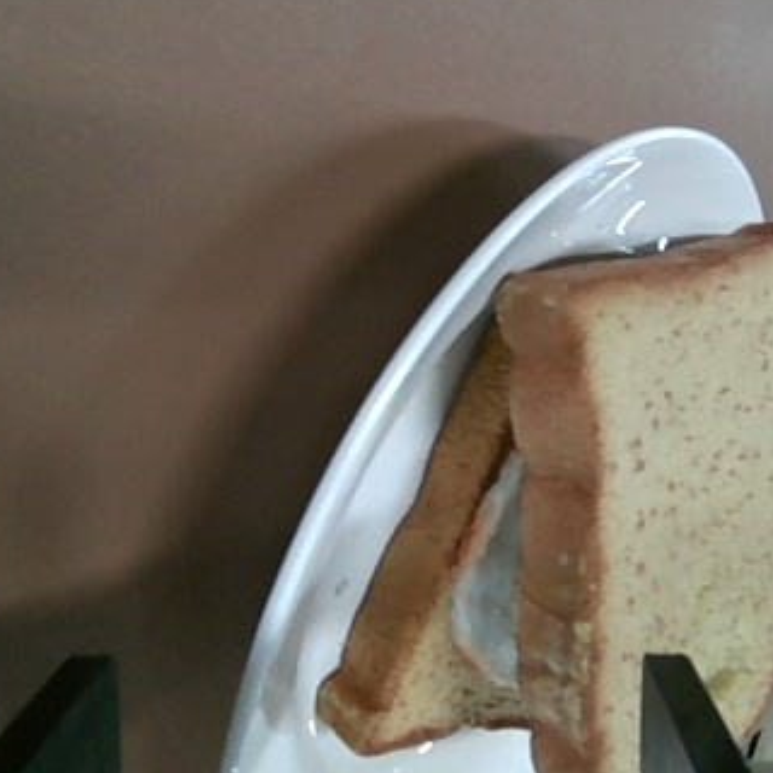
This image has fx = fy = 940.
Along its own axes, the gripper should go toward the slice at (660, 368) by 56 millimeters to the right and 50 millimeters up.
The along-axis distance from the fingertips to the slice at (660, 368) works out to 36 millimeters.
